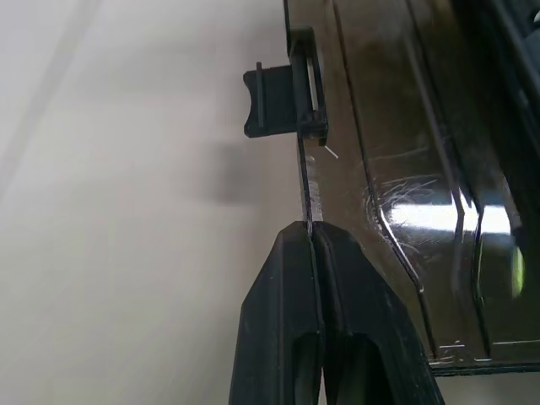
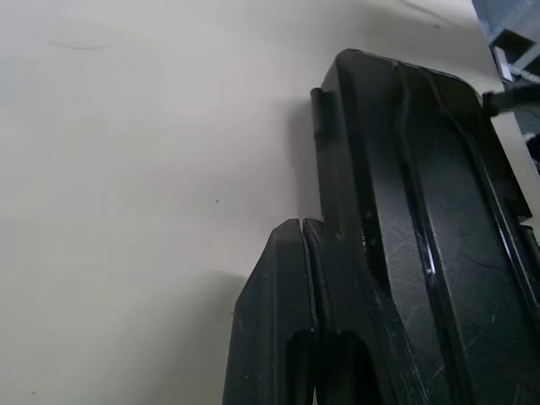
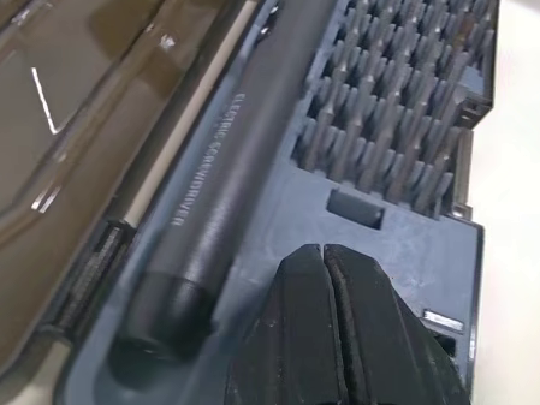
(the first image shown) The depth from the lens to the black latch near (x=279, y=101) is 4.8 in.
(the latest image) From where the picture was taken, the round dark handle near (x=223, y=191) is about 4.2 in away.
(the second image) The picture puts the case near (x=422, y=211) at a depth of 4.5 in.
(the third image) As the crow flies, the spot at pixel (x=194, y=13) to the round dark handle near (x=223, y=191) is 3.2 in.
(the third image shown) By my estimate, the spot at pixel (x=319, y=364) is 2.3 in from the camera.
